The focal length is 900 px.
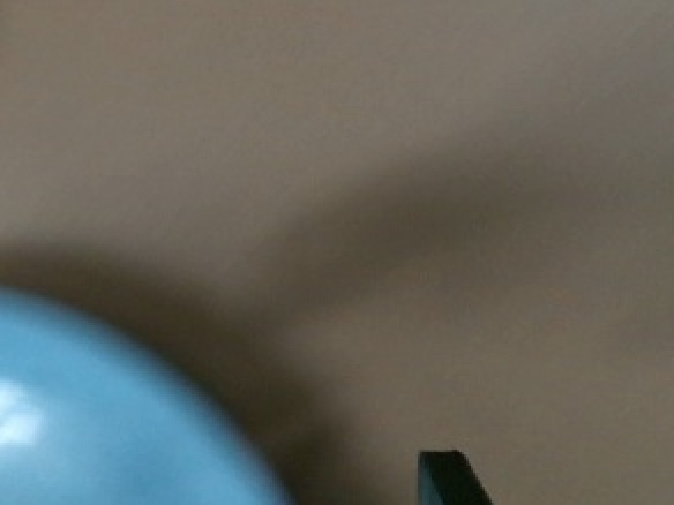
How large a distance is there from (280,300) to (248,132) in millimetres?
43

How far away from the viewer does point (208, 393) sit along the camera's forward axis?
0.232 m

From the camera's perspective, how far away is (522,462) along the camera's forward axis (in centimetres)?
22.6

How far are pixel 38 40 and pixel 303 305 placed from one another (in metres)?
0.097

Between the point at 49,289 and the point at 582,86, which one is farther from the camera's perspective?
the point at 49,289

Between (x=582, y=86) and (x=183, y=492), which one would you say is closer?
(x=582, y=86)

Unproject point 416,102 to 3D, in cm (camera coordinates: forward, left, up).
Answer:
(21.3, -1.8, 3.6)

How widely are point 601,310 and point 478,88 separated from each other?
0.058 metres

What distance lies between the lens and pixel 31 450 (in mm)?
235

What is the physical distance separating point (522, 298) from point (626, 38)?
6.4 centimetres

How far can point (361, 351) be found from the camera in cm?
22.5

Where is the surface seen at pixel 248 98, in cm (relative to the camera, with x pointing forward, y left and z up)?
(21.7, 2.2, 3.8)

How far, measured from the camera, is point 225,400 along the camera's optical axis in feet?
0.762

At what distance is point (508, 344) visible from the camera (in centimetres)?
22.1

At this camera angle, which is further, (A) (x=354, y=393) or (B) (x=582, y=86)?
(A) (x=354, y=393)

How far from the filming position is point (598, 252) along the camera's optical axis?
214 millimetres

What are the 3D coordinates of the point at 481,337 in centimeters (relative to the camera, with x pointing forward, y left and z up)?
(22.1, -3.3, -1.9)

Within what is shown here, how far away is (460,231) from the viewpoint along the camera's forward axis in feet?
0.712

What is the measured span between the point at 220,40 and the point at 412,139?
5.3cm

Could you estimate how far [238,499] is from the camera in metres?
0.226

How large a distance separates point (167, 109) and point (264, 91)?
1.00 inches
